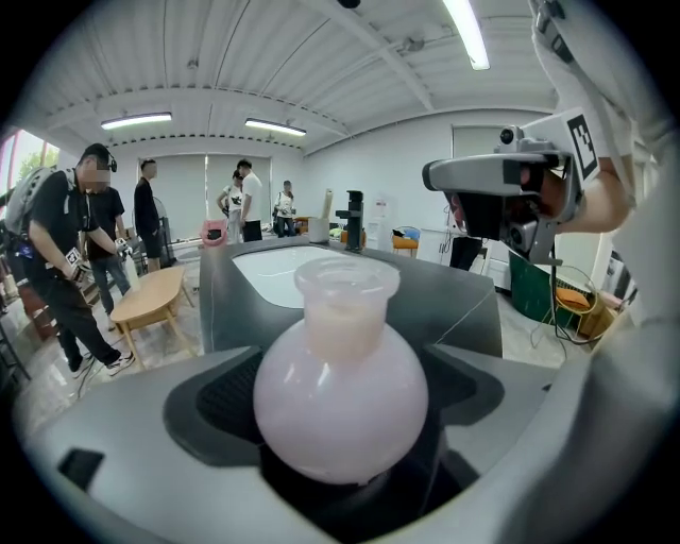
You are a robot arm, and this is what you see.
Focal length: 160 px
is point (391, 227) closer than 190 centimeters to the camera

No

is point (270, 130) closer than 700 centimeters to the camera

Yes

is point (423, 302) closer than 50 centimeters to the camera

Yes

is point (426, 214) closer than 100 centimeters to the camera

No

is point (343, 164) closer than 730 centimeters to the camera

Yes

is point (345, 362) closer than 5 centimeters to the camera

No

